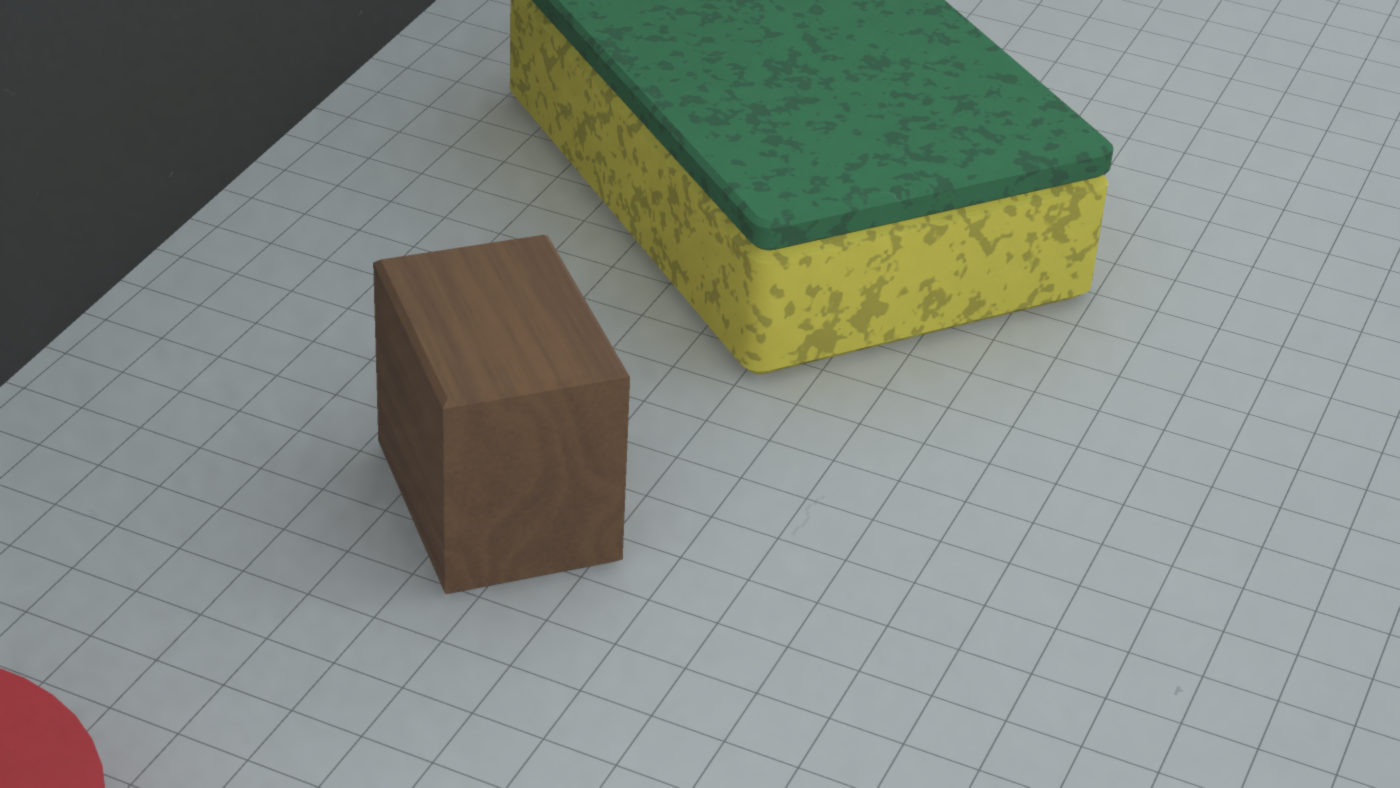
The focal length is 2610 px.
**Question:** If I'm looking through this camera, how far away is the block at [500, 412]?
a. 386 mm
b. 598 mm
c. 926 mm
**Answer:** a

**Question:** Estimate depth: pixel [387, 260].
a. 411 mm
b. 778 mm
**Answer:** a

**Question:** From where this photo was taken, how far away is pixel [591, 550]?
a. 237 mm
b. 408 mm
**Answer:** b

**Question:** With pixel [521, 418] as zero, what's the depth of pixel [784, 325]?
a. 126 mm
b. 61 mm
c. 30 mm
**Answer:** b

**Question:** Say the depth of pixel [153, 30].
a. 458 mm
b. 891 mm
**Answer:** a

**Question:** Pixel [388, 247] is how far from the camera?
a. 483 mm
b. 179 mm
c. 294 mm
d. 109 mm
**Answer:** a

